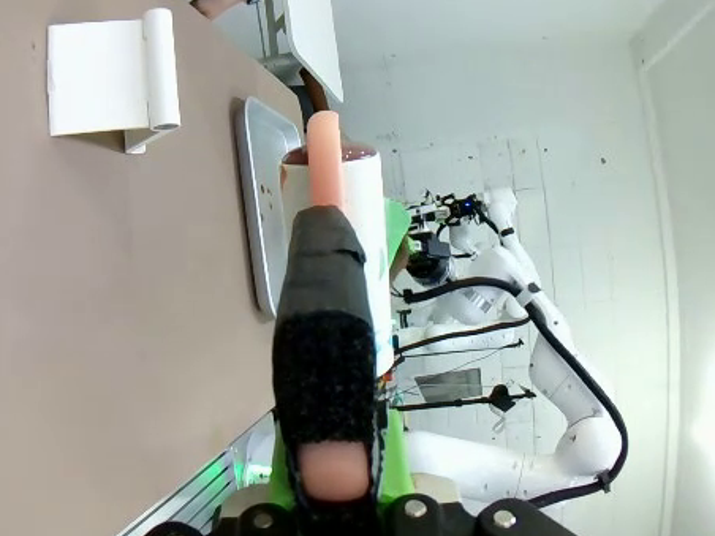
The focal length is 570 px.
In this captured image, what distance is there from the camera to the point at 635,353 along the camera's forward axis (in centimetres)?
389.1

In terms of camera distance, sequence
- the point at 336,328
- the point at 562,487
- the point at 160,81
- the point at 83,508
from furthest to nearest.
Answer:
the point at 562,487 > the point at 160,81 > the point at 83,508 > the point at 336,328

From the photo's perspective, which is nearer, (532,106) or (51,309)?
(51,309)

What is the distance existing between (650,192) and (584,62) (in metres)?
1.09

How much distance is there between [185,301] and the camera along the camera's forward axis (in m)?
0.64

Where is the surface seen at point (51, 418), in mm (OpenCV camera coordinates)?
(-235, 114, 385)

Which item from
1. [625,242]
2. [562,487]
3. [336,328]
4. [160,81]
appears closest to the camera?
[336,328]

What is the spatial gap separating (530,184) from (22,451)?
4.08 meters

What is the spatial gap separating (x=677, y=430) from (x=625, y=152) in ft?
6.83

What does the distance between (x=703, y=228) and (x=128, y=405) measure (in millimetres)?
3626

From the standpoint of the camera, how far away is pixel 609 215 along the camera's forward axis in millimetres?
3939

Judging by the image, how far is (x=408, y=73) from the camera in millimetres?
4197

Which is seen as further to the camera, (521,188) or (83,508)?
(521,188)

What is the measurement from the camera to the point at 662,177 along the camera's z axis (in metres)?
3.76

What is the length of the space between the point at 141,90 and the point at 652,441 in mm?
4418

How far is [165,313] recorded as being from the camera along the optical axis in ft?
1.92

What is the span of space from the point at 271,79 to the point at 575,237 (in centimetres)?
343.2

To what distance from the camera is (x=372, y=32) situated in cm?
384.7

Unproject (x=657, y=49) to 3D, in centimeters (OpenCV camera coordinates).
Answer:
(211.2, -155.2, 345.6)

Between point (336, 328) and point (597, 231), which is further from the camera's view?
point (597, 231)

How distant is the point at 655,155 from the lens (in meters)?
3.83

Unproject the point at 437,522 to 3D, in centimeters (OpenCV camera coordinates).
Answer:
(1.6, 4.8, 10.0)

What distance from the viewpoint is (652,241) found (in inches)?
151.83
